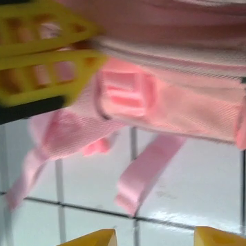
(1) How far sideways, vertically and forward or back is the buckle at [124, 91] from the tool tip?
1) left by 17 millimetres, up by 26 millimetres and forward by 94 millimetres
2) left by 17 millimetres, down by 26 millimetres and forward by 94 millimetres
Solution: 1) left by 17 millimetres, up by 26 millimetres and forward by 94 millimetres
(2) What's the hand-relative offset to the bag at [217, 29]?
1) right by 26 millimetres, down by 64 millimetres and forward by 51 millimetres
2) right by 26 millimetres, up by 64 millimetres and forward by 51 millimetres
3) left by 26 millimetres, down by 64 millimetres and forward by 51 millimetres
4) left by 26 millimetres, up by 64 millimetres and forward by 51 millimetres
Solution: 2) right by 26 millimetres, up by 64 millimetres and forward by 51 millimetres
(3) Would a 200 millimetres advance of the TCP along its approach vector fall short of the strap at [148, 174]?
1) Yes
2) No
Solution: 2) No
